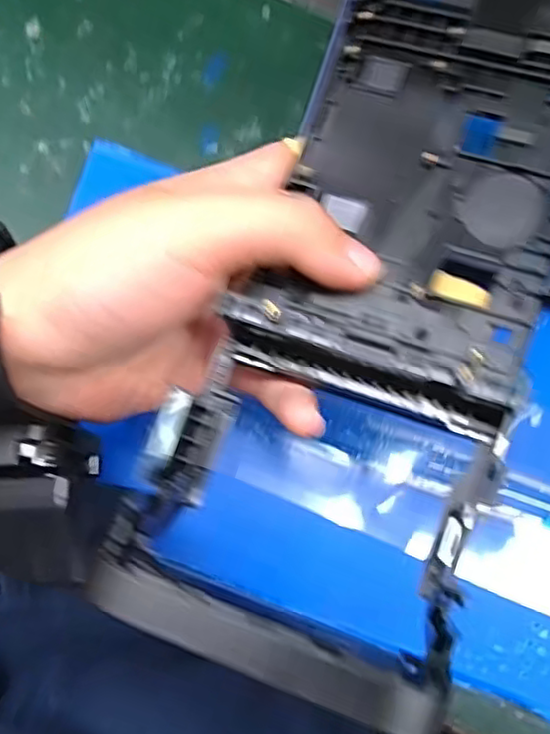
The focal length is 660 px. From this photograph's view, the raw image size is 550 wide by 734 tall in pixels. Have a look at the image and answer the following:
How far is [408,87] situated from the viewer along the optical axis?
189 mm

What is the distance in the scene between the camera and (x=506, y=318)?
0.559 feet

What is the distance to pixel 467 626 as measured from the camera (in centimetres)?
24.6

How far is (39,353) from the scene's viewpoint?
0.544ft

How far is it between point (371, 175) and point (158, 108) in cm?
15.5

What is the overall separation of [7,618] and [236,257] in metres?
0.295

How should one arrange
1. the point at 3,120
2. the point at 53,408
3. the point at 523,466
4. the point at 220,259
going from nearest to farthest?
the point at 220,259
the point at 53,408
the point at 523,466
the point at 3,120

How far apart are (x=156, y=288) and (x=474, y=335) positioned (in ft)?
0.265

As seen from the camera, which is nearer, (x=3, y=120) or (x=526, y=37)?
(x=526, y=37)

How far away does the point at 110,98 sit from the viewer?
300 mm

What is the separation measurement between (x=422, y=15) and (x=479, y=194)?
55 millimetres

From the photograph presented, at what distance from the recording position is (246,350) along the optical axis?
177 millimetres

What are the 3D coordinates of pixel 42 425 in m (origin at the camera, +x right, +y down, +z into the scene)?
(-0.066, 0.017, 0.184)

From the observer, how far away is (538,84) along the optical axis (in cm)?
18.4

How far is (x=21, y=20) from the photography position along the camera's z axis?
307 millimetres

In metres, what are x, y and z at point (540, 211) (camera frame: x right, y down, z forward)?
(0.069, -0.040, 0.176)

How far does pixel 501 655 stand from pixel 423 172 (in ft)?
0.583

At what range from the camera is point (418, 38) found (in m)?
0.190

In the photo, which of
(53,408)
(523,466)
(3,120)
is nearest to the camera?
(53,408)

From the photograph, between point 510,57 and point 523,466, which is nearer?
point 510,57

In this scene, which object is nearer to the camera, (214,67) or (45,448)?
(45,448)

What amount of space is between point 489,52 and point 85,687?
12.63 inches

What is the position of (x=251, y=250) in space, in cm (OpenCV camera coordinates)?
(-0.6, -2.7, 15.9)
